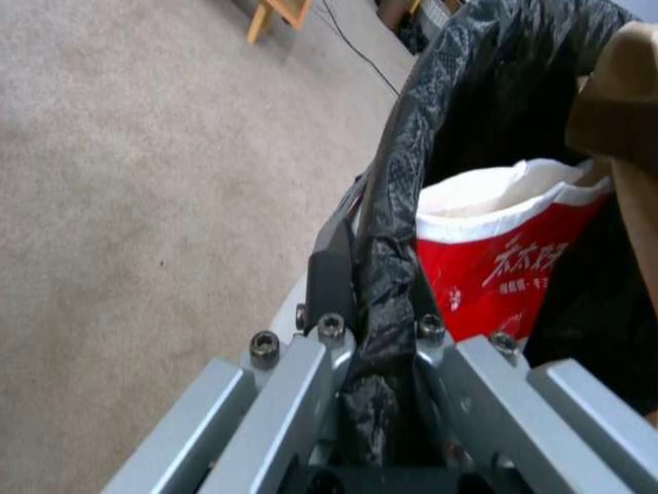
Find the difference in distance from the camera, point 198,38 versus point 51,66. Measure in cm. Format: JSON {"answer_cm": 39.0}
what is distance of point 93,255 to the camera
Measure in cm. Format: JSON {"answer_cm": 56.7}
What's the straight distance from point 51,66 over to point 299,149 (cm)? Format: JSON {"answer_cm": 65.0}
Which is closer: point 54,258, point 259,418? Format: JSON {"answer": "point 259,418"}
